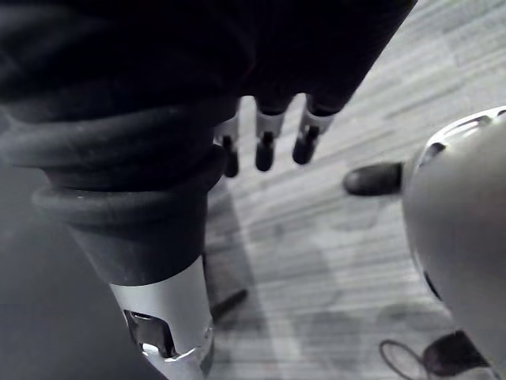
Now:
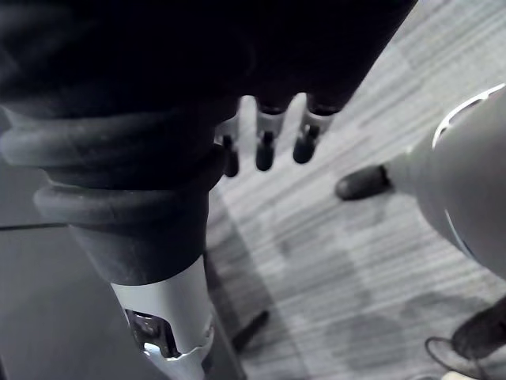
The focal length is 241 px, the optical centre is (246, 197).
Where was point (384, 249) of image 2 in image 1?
[379, 251]
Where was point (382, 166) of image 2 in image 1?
[399, 165]
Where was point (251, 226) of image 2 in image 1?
[247, 203]
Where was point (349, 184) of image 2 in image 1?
[360, 177]
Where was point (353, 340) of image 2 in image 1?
[326, 333]
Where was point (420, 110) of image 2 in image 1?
[454, 112]
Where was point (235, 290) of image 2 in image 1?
[218, 264]
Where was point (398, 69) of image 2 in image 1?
[441, 62]
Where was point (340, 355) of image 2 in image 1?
[308, 346]
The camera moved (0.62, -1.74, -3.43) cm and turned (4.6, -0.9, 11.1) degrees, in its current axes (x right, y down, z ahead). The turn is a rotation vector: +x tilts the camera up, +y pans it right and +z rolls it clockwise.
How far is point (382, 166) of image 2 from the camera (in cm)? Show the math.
Match in image 1: (399, 165)
Lens distortion: small
With the camera's turn undone = (399, 165) rotated by (-4.6, 0.9, -11.1) degrees = (395, 155)
Parallax in x = 395 - 382 = 13 px
Pixels from centre = 395 - 246 = 149 px
Depth = (focal length · move right - pixels from centre · move ahead) / parallax = (241 · 0.62 - 149 · (-3.43)) / 13 = (149.42 - (-511.07)) / 13 = 660.49 / 13 = 50.8 cm
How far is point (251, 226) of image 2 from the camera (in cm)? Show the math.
Match in image 1: (247, 203)
Lens distortion: small
With the camera's turn undone = (247, 203) rotated by (-4.6, 0.9, -11.1) degrees = (254, 222)
Parallax in y = 222 - 226 = -4 px, too small to triangulate
Depth ≈ 68.8 cm
